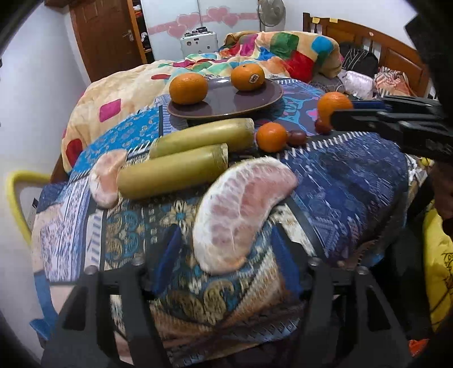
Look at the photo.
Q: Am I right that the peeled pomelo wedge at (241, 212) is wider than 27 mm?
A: yes
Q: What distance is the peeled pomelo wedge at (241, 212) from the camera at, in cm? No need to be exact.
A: 12 cm
